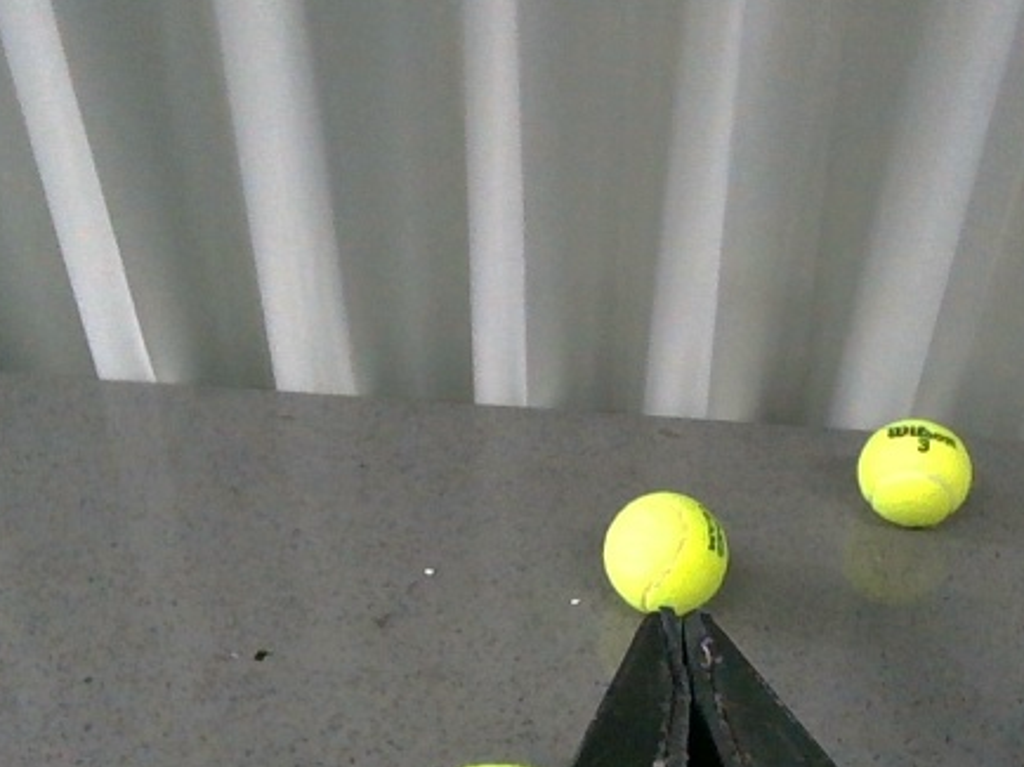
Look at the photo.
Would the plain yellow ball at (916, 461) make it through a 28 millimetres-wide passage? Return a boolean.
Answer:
false
